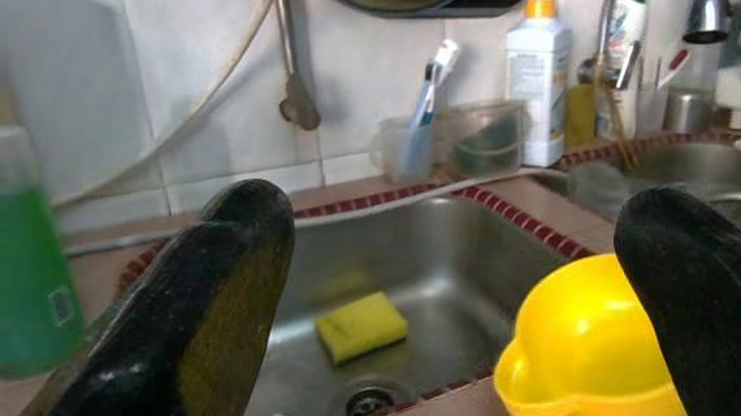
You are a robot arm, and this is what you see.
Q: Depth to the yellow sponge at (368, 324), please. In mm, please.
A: Somewhere near 625 mm.
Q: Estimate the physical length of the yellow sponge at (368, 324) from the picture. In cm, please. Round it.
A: It comes to about 9 cm.
